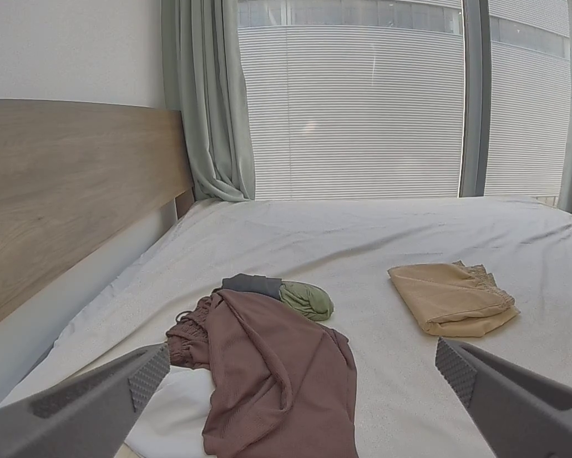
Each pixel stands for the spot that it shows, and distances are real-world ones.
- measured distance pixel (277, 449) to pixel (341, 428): 0.090 metres.
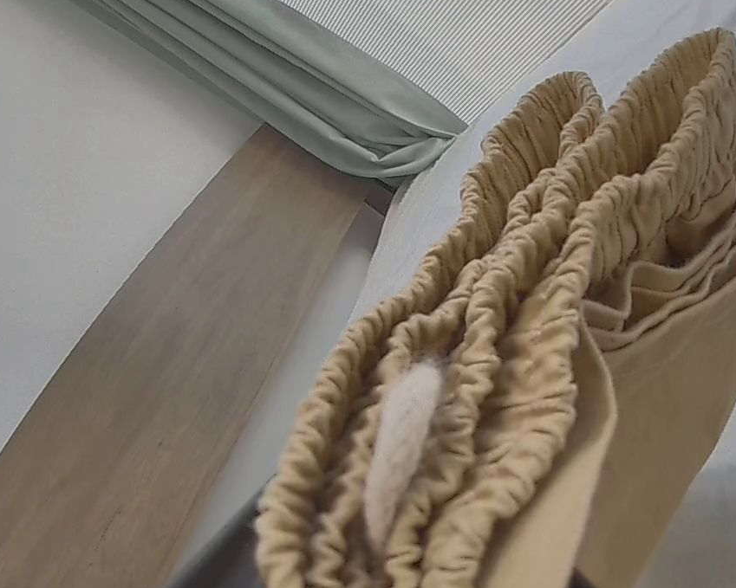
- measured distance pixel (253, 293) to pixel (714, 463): 0.983 metres.
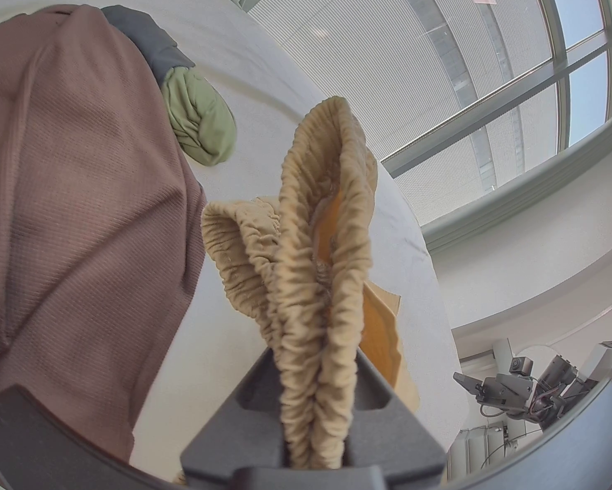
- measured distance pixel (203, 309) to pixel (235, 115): 0.283 metres.
